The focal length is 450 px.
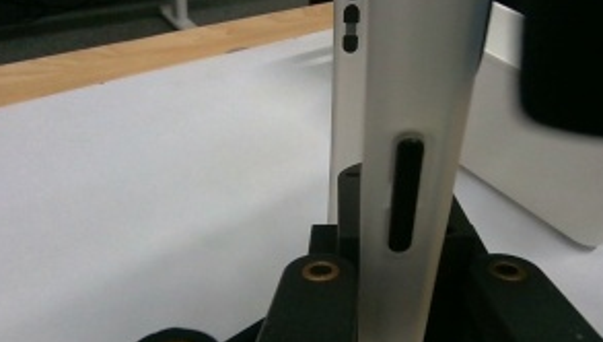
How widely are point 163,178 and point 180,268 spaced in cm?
7.5

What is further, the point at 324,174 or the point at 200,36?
the point at 200,36

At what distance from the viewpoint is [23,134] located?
32.1cm

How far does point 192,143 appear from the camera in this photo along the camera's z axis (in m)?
0.332

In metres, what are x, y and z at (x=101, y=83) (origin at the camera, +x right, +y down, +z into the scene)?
(-0.159, -0.070, 0.377)

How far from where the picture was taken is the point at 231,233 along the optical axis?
0.890ft

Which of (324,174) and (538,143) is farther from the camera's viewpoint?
(324,174)

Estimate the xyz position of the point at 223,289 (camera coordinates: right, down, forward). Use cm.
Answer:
(-4.1, 6.4, 24.2)

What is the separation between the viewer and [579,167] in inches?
10.42

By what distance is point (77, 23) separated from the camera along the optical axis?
176.5cm

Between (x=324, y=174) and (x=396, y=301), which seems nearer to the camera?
(x=396, y=301)

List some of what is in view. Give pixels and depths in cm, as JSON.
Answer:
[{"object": "case", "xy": [404, 145], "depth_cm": 5.9}]

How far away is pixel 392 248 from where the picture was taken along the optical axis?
0.069 meters

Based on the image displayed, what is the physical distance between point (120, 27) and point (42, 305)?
5.774 ft

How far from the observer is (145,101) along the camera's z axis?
1.193 ft

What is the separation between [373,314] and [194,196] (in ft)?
0.752

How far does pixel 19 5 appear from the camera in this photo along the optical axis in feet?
5.909

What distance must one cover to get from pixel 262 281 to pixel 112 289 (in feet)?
0.249
